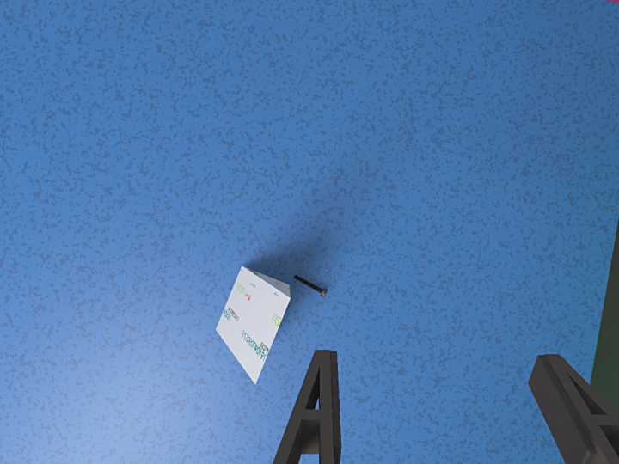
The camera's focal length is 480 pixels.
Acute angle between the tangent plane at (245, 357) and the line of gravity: 22 deg
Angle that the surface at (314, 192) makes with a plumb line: 90 deg
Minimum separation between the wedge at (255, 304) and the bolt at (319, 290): 0.007 meters
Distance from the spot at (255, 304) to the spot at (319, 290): 0.081 meters
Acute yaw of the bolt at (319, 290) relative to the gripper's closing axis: 28 deg
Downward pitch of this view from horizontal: 87 deg
